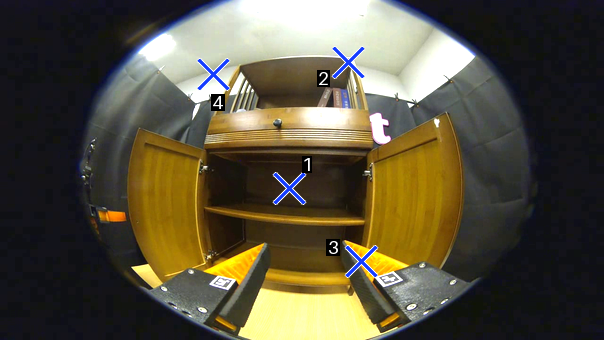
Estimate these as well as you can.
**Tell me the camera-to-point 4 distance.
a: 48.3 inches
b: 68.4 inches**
b: 68.4 inches

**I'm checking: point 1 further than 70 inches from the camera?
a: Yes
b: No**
b: No

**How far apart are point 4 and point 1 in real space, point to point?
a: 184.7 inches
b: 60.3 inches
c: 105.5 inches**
c: 105.5 inches

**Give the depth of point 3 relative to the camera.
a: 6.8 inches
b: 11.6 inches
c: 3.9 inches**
c: 3.9 inches

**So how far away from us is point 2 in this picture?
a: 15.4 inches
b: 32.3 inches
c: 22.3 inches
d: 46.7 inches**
c: 22.3 inches

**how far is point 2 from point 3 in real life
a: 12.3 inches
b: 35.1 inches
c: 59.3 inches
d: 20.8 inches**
b: 35.1 inches

